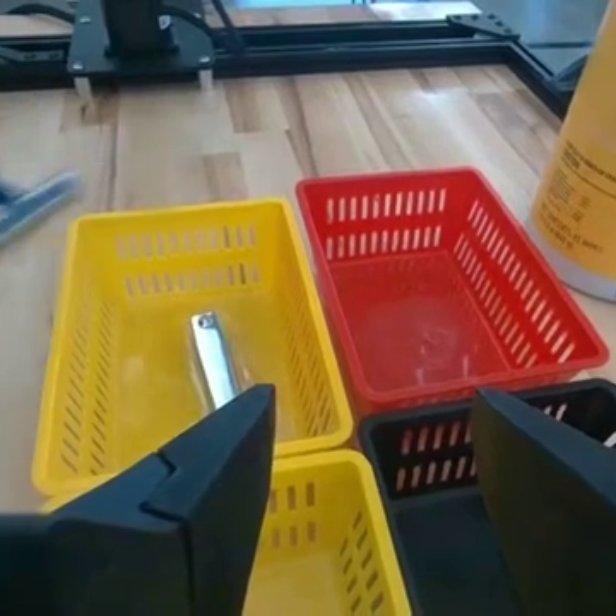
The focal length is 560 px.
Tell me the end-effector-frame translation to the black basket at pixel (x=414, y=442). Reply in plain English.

The fingertips will meet the black basket at pixel (x=414, y=442) after a gripper-frame move of 0.9 inches to the right, 2.8 inches down and 3.7 inches forward.

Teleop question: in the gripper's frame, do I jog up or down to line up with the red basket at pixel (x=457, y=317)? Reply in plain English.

In the gripper's frame, the vertical direction toward the red basket at pixel (x=457, y=317) is down.

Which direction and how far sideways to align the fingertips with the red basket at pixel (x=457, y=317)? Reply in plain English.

Around 2.4 inches to the right.

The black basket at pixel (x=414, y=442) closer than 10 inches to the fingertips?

yes

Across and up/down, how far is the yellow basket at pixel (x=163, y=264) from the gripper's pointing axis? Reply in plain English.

Go 4.1 inches to the left and 1.1 inches down.

